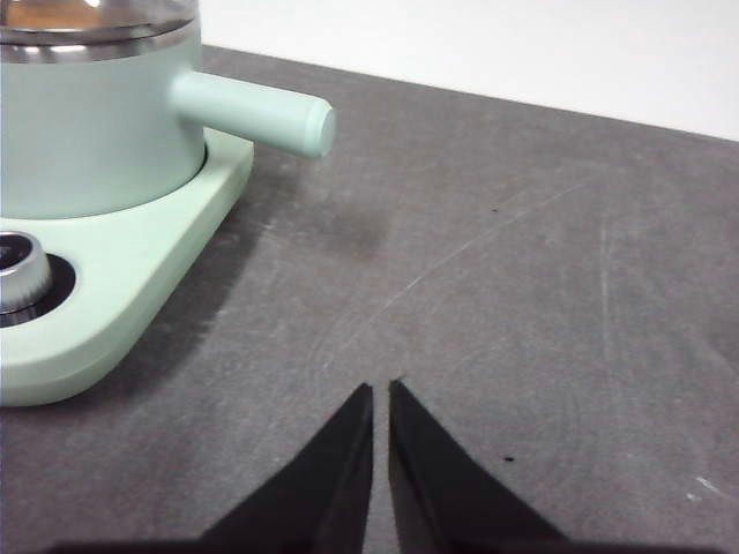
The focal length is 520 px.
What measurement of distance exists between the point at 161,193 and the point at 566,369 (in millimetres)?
260

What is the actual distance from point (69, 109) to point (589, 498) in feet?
1.000

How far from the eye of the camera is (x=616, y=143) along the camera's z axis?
2.027 ft

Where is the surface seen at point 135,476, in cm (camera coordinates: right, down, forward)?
(-10.6, 8.8, 22.9)

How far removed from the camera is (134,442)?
0.241 metres

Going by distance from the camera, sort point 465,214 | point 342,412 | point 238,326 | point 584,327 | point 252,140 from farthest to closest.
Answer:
point 465,214, point 584,327, point 238,326, point 252,140, point 342,412

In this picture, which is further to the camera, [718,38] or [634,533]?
[718,38]

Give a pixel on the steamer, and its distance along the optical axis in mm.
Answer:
(94, 128), 251 mm

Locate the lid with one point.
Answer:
[69,15]

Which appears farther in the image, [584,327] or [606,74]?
[606,74]

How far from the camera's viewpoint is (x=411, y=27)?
653 millimetres

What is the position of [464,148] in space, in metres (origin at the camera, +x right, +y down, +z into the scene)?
(0.091, -0.134, 0.549)

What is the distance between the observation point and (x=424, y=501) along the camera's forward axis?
0.251ft

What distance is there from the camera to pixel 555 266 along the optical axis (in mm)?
400

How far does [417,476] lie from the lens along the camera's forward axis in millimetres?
82

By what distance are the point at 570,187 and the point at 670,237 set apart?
3.93 inches

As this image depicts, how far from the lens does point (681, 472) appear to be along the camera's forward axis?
0.885 feet

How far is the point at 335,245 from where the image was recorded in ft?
1.255

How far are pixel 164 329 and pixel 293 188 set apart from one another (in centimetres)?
18.2
